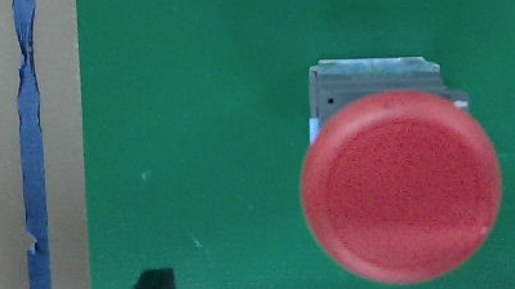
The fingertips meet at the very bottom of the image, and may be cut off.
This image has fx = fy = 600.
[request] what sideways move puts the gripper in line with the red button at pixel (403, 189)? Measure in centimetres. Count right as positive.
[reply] 1.0
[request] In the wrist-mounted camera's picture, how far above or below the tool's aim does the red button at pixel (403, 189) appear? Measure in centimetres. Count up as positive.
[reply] 3.1
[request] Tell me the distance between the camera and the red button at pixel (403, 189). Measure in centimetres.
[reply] 13.7
